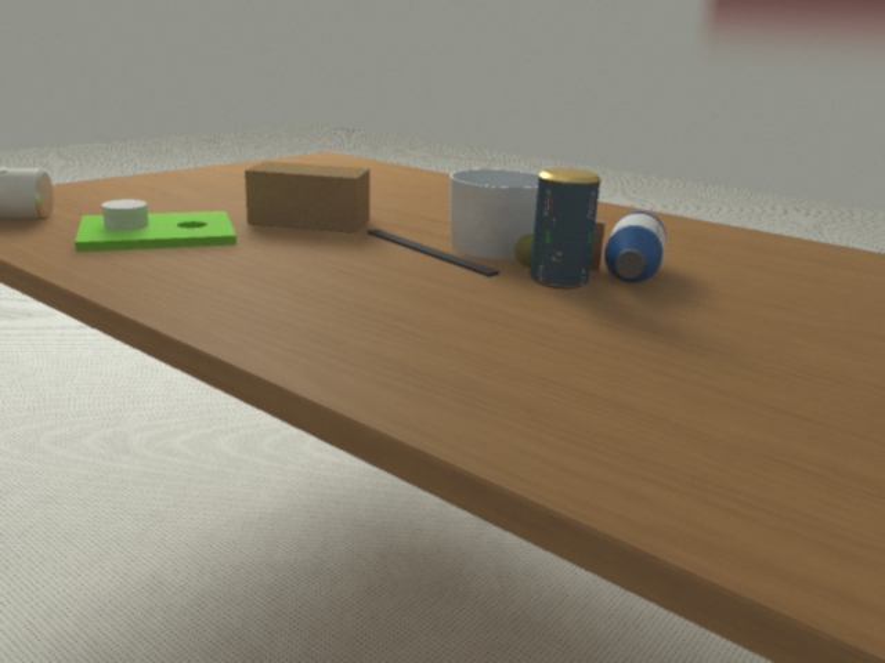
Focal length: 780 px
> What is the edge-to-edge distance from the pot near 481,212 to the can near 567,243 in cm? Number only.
5.3
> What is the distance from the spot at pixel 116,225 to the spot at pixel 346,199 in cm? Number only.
28.4
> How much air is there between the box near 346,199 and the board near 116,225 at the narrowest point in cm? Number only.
2.4
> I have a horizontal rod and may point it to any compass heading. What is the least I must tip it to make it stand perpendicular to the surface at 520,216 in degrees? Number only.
3
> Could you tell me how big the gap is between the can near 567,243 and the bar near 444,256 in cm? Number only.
3.5
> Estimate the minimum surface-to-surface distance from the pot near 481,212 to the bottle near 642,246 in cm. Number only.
8.2
